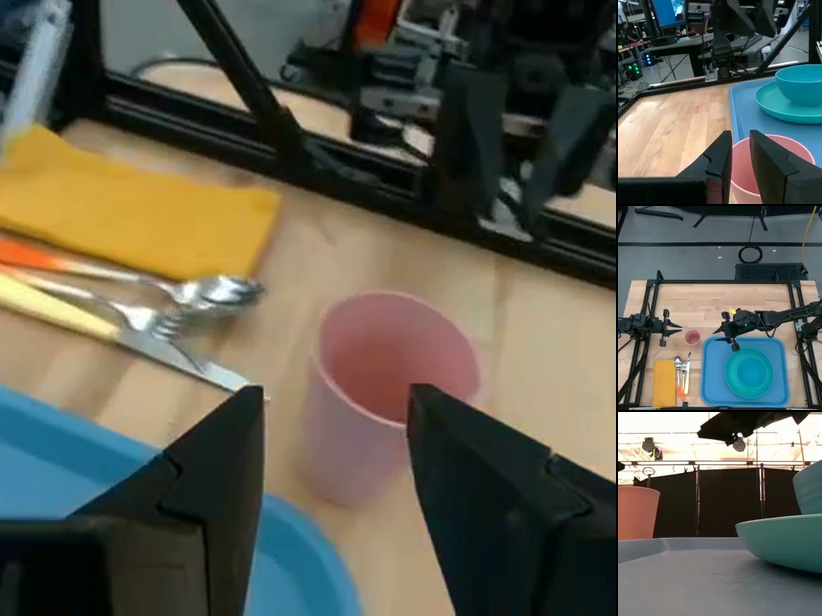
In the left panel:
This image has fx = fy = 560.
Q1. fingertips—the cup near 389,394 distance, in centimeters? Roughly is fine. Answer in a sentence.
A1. The gap between the jaw tips and the cup near 389,394 is about 21 centimeters.

